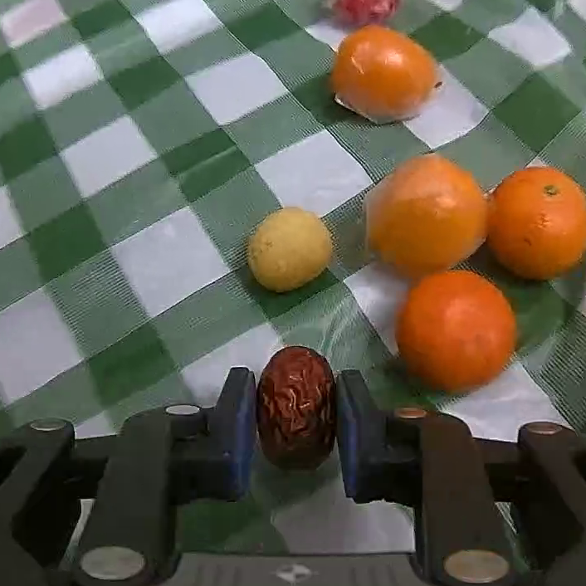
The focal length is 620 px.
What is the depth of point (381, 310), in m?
0.200
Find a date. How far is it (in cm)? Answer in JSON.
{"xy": [298, 418], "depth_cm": 13.2}
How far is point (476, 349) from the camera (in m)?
0.171
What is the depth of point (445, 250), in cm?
18.7
